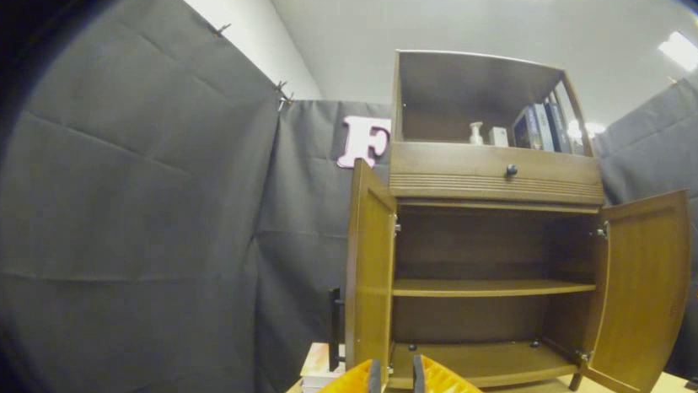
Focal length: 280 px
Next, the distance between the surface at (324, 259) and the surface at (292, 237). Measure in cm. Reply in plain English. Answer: It comes to 16.4 cm.
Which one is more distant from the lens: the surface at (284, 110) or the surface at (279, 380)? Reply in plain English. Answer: the surface at (284, 110)
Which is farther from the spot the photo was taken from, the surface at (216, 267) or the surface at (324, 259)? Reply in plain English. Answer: The more distant is the surface at (324, 259).
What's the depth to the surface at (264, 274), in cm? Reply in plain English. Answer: The depth is 102.6 cm.
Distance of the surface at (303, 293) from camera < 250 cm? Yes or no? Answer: yes
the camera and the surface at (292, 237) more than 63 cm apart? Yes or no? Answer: yes
